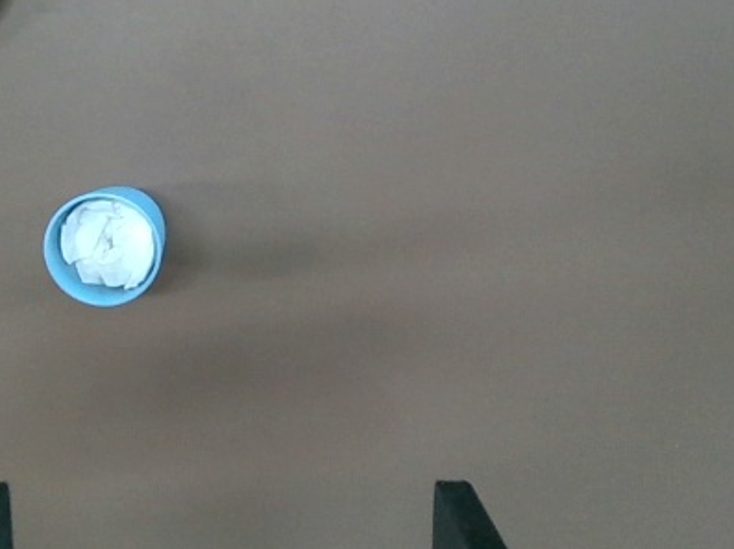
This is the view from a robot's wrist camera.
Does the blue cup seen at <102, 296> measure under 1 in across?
No
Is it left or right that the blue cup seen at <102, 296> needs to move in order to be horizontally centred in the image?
Right
